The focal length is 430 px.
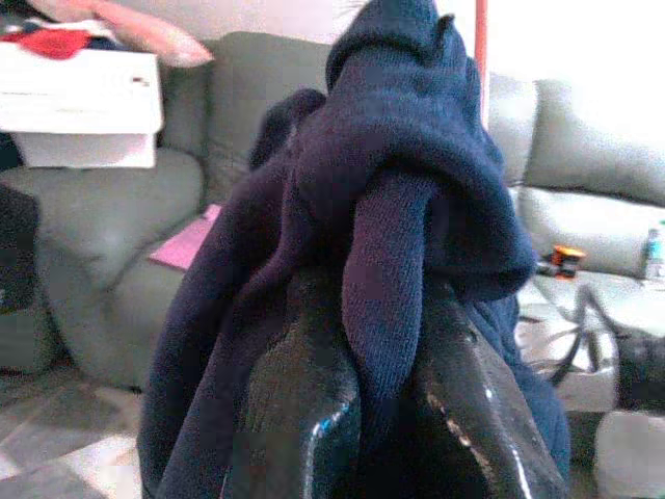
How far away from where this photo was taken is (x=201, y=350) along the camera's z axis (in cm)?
10.2

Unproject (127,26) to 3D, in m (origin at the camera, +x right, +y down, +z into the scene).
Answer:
(-0.536, -0.573, 1.074)

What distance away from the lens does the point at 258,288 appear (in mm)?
92

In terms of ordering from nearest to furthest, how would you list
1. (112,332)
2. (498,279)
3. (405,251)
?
(405,251)
(498,279)
(112,332)

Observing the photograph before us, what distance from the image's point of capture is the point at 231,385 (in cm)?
8.5

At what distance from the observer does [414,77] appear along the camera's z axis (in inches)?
3.16

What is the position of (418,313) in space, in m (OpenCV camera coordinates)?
(0.012, 0.009, 0.061)

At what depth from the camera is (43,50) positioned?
36.94 inches

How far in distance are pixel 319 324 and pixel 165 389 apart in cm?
6.0

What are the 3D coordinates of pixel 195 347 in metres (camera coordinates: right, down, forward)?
(-0.034, 0.024, 0.102)

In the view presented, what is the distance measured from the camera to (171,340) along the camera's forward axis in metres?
0.10

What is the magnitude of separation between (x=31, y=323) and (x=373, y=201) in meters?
1.16

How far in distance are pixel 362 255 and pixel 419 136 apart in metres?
0.02

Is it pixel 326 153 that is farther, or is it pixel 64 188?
pixel 64 188

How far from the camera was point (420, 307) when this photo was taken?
0.06 metres

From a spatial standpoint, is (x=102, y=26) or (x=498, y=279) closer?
(x=498, y=279)

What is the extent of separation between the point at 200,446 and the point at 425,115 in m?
0.07

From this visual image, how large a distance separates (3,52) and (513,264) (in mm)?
1215

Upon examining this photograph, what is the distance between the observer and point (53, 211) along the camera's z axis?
2.956 ft

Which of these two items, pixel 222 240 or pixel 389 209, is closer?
pixel 389 209

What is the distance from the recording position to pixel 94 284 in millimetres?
900

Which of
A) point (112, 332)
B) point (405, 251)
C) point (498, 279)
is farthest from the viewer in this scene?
point (112, 332)

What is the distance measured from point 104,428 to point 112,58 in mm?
900
